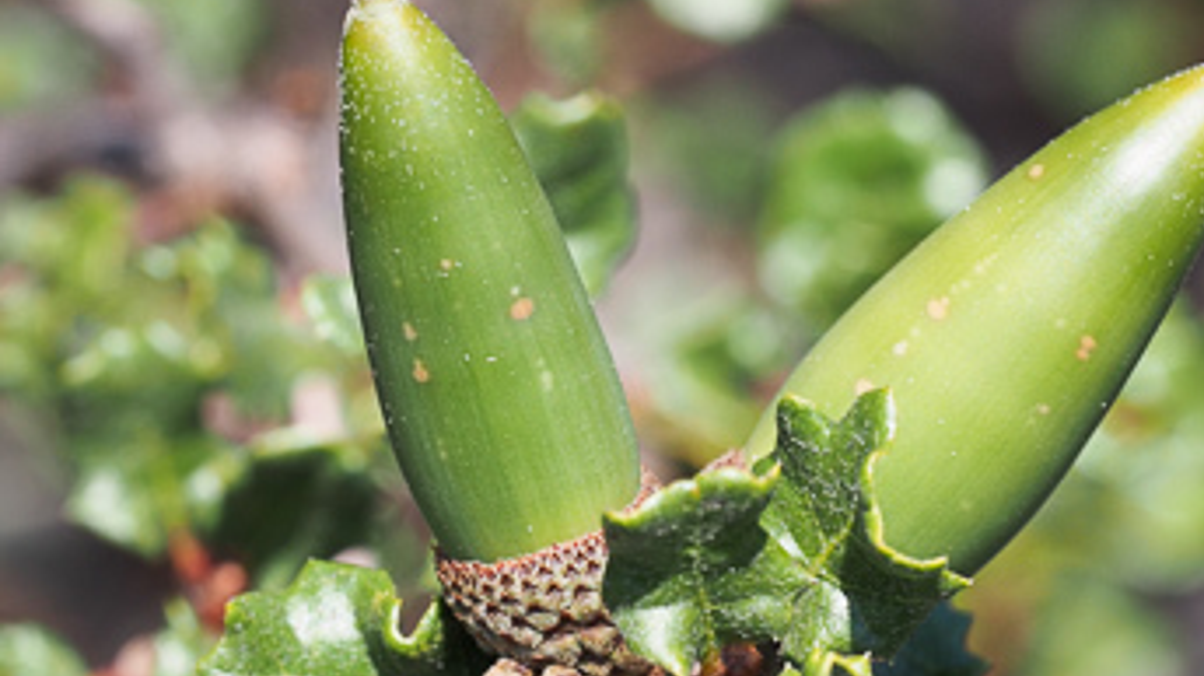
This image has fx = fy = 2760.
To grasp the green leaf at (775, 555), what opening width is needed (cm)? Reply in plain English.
I'd say 1.1 centimeters.
